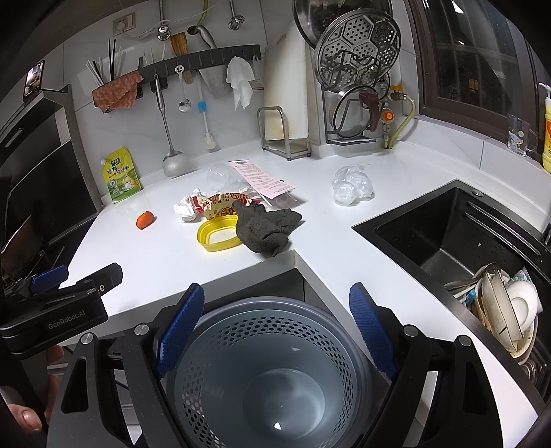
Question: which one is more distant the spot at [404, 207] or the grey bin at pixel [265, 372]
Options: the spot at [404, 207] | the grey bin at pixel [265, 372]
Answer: the grey bin at pixel [265, 372]

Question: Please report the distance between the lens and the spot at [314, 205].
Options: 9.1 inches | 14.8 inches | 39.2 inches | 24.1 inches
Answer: 14.8 inches

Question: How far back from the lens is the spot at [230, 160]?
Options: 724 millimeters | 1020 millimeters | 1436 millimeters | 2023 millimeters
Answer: 724 millimeters

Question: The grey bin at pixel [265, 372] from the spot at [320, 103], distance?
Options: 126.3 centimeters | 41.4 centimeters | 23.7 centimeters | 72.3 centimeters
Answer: 72.3 centimeters

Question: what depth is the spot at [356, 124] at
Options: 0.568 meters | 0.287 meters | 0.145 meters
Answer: 0.568 meters

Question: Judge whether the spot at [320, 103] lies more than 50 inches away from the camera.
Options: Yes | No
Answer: No

